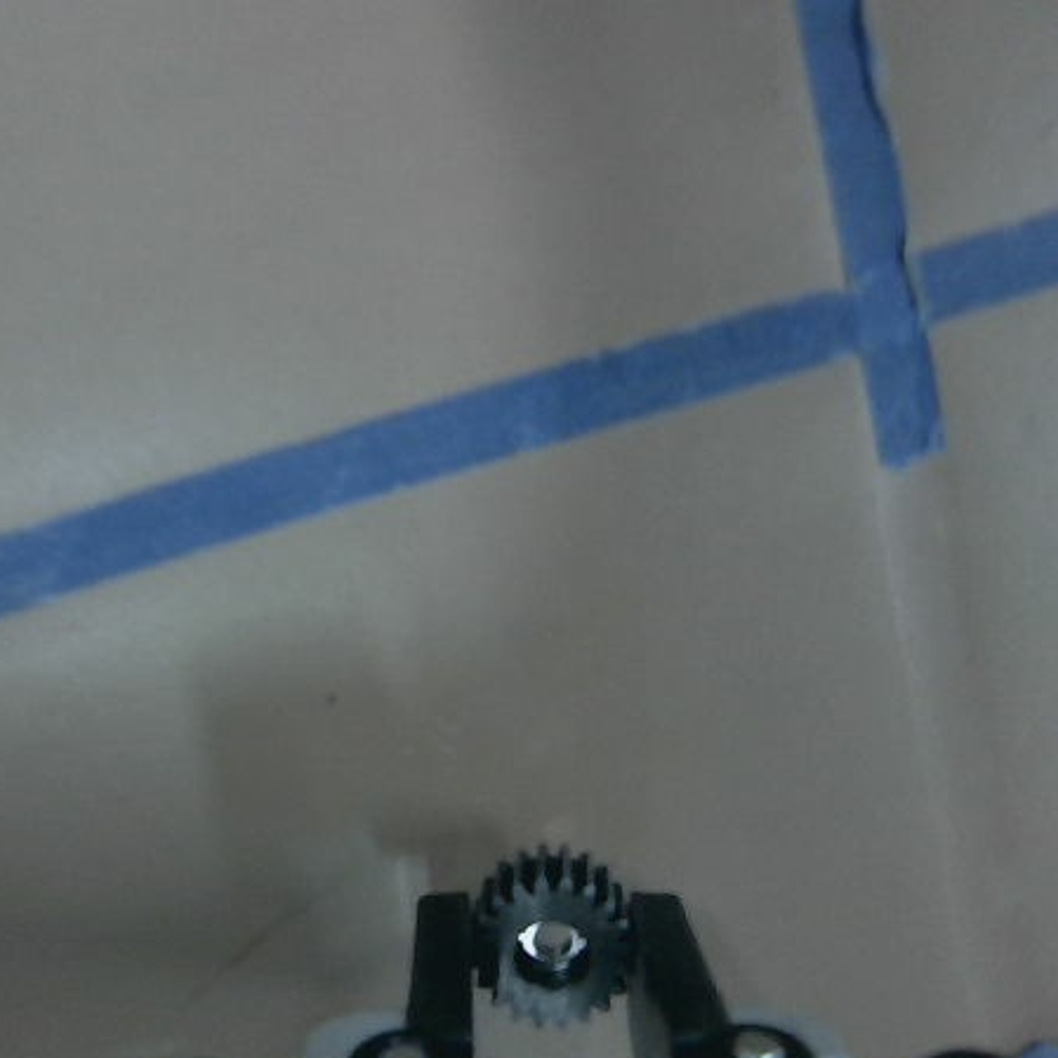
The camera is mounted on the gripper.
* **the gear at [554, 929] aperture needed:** 1.9cm
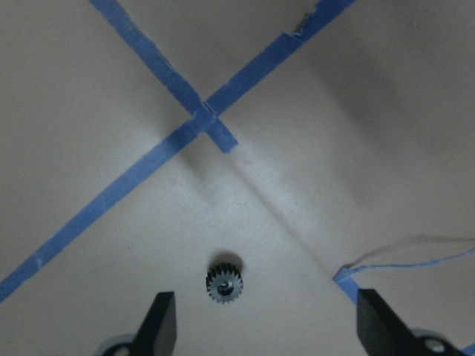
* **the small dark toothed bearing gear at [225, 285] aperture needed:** 2.2cm
